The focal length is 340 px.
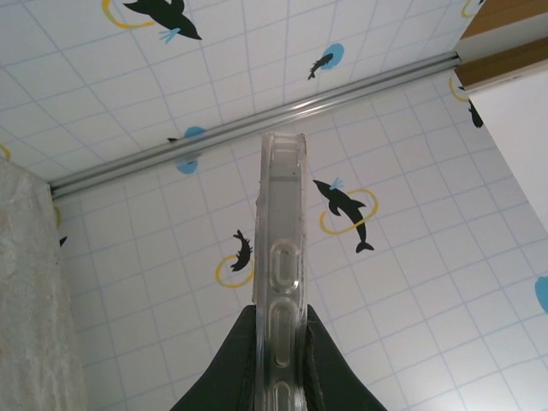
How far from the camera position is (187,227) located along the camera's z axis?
0.71 m

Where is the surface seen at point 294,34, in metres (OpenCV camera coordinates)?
(0.035, -0.290, 0.561)

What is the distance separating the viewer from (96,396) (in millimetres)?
618

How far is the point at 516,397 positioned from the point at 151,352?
693 mm

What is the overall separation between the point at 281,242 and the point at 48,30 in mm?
486

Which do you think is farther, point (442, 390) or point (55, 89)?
point (442, 390)

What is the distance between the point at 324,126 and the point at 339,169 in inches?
4.35

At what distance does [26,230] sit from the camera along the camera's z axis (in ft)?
1.79

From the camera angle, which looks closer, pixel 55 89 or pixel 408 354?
pixel 55 89

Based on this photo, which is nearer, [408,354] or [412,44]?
[408,354]

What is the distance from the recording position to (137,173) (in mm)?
729

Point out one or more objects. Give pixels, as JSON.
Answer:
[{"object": "clear case", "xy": [281, 215]}]

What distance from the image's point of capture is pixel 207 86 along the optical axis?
602 millimetres

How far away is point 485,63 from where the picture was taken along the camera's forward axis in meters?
1.16

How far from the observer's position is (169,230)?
0.70 metres

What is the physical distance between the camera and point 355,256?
0.69 metres

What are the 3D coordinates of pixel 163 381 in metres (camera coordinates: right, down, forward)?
(-0.206, 0.328, 0.627)

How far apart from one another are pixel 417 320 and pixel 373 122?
0.44m
